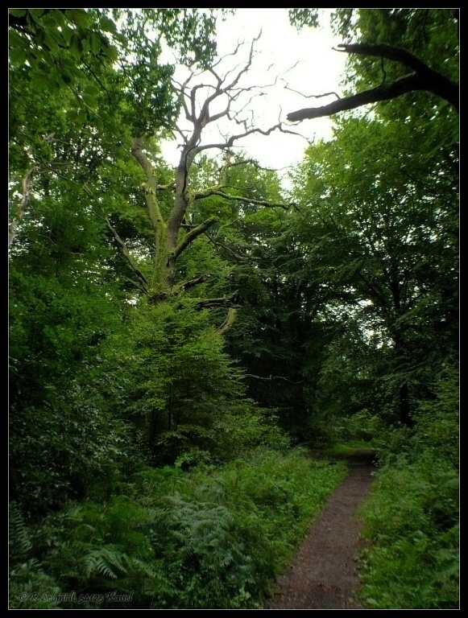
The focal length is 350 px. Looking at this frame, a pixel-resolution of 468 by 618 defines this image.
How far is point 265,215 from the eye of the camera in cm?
1692

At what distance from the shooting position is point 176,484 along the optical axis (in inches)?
238

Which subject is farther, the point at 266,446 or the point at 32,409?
the point at 266,446

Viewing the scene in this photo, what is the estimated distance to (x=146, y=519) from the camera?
4426mm

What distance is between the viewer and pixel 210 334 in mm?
10391

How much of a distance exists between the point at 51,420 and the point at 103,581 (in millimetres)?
1843

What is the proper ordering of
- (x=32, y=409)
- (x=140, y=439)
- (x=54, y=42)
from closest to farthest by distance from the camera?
(x=54, y=42)
(x=32, y=409)
(x=140, y=439)

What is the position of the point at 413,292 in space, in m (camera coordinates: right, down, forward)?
(3.71, -0.34, 7.13)

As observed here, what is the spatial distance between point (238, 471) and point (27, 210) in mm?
6413

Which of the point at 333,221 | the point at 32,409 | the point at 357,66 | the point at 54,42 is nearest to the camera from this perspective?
the point at 54,42

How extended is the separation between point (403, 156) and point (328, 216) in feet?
15.2

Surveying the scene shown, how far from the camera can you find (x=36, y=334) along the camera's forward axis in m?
4.34

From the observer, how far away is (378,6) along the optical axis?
10.4 feet

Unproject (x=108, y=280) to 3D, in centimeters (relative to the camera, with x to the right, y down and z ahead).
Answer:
(-304, -69, 837)

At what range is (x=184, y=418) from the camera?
9.24 metres

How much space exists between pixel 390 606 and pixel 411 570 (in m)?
0.57

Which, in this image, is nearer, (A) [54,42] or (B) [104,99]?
(A) [54,42]

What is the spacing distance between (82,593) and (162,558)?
43.1 inches

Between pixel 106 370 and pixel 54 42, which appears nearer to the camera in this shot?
pixel 54 42

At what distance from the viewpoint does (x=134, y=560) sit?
363 cm

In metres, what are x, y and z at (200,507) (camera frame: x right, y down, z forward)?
(-0.52, 3.03, 5.27)

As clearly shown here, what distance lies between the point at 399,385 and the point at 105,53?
306 inches

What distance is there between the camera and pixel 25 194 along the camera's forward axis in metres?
5.48
